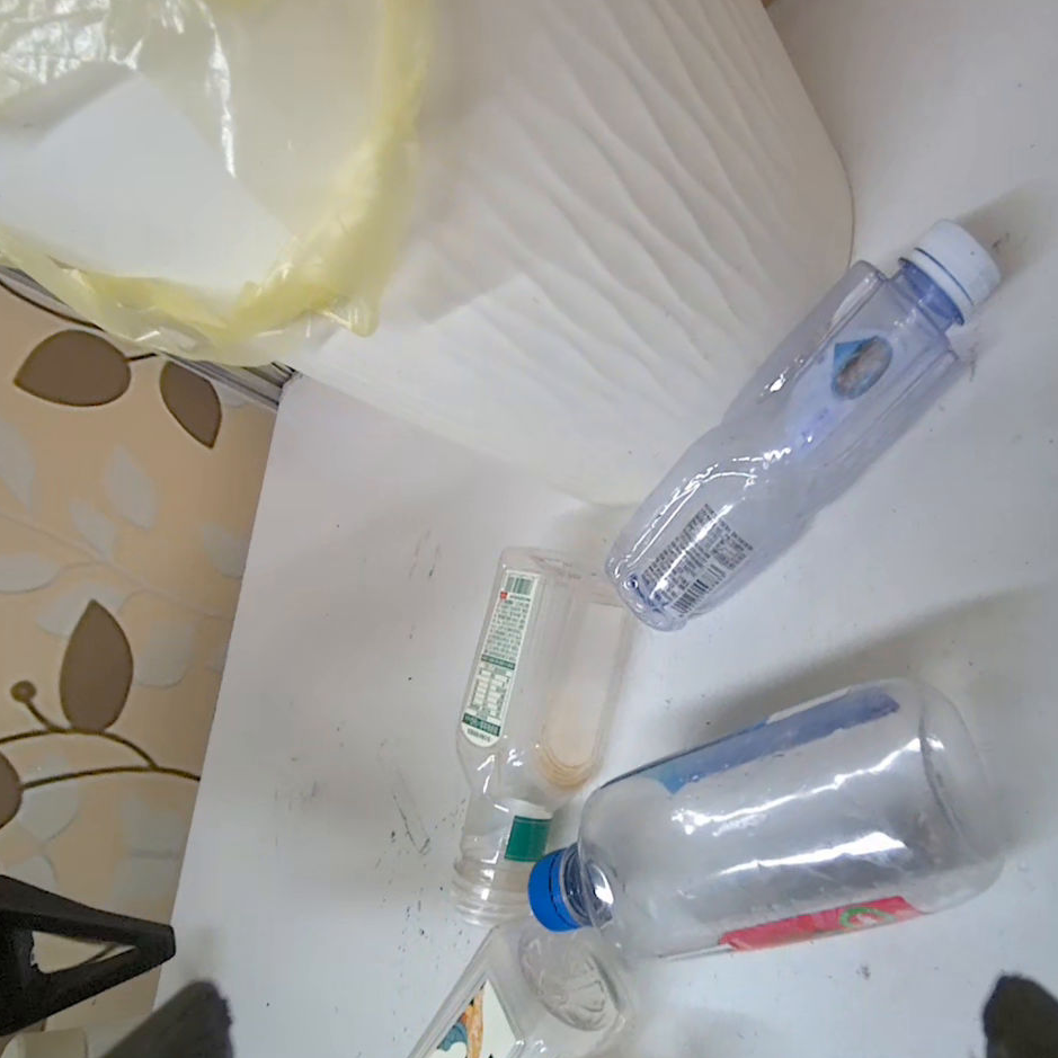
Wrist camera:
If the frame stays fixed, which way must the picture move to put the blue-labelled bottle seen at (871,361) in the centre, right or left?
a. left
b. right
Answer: a. left
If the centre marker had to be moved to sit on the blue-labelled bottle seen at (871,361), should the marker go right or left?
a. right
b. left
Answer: a. right
